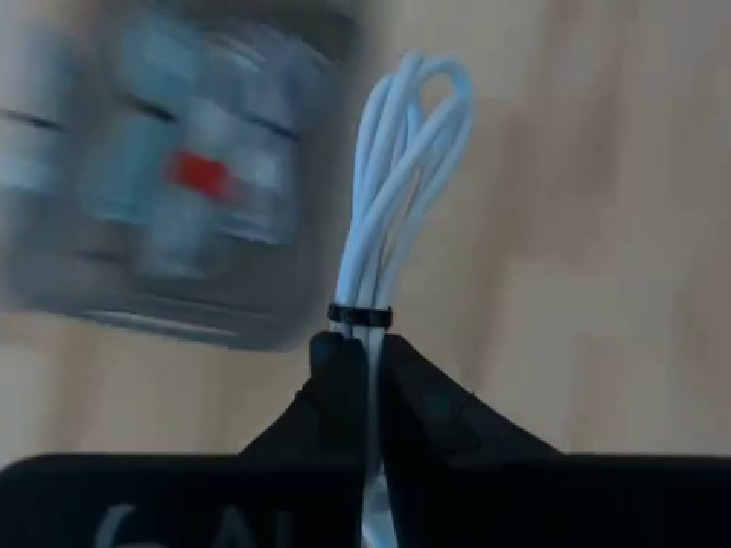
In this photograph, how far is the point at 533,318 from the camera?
0.913ft

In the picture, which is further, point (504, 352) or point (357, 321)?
point (504, 352)

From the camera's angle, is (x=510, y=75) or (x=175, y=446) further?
(x=510, y=75)

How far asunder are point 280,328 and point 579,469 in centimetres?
23.8

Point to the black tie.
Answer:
(358, 317)

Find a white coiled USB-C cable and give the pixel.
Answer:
[402, 168]

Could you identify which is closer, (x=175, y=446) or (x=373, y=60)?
(x=175, y=446)

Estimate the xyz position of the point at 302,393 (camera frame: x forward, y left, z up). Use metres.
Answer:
(0.077, 0.010, -0.019)

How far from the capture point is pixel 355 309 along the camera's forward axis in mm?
108

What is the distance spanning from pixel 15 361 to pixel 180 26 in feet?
0.686

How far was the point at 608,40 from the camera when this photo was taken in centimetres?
29.6

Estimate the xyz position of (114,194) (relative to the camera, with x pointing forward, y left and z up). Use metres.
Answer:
(0.265, 0.140, 0.045)

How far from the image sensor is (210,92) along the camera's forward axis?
27.2 centimetres

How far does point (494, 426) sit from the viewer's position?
0.223 ft

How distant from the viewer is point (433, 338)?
0.896 feet

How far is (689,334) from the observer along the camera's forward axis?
0.933 ft

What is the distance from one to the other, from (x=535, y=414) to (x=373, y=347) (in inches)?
8.12

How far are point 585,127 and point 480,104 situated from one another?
0.061 meters

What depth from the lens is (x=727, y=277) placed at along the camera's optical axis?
289mm
